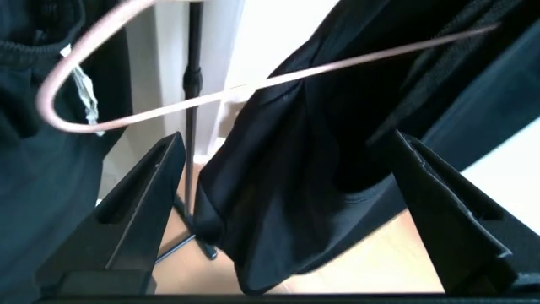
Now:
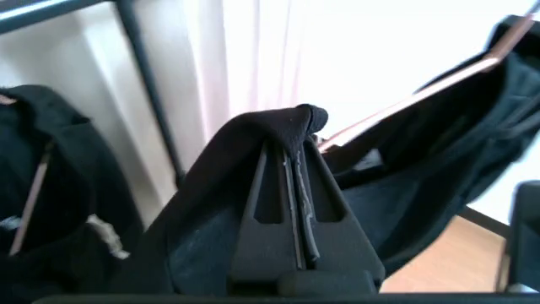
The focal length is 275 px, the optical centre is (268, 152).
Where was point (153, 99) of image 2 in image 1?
out of view
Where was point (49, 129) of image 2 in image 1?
out of view
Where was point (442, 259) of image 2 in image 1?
[410, 273]
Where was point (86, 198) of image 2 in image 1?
[70, 25]
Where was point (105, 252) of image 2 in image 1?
[77, 113]
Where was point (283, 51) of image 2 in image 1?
out of view
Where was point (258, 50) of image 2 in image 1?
out of view
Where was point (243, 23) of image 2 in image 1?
out of view
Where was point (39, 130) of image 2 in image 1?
out of view
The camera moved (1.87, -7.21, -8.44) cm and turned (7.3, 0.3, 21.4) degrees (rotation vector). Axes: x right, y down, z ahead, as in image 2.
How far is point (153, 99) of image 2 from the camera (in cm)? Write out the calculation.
Same point in image 1: out of view, so can't triangulate
Estimated depth ≈ 42.0 cm
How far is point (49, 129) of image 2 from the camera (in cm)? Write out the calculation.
Same point in image 1: out of view, so can't triangulate
Estimated depth ≈ 36.6 cm
